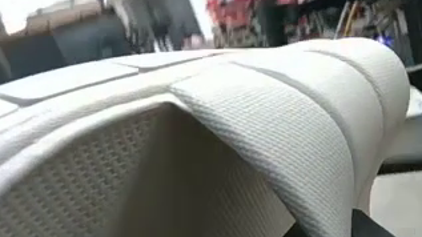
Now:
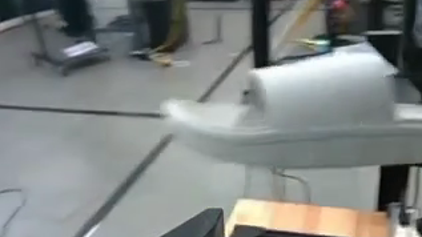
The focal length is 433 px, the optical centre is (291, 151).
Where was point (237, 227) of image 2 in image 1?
out of view
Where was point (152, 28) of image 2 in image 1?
hidden
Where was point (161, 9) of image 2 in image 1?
hidden
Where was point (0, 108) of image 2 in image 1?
hidden
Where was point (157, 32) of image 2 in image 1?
hidden
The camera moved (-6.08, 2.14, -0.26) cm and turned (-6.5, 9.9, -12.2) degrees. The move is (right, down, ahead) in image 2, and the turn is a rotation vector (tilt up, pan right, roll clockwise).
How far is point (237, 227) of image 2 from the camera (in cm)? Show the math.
Match in image 1: out of view, so can't triangulate
Depth ≈ 86.1 cm
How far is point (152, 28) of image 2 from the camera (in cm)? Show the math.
Match in image 1: hidden, so can't triangulate
Depth ≈ 471.7 cm
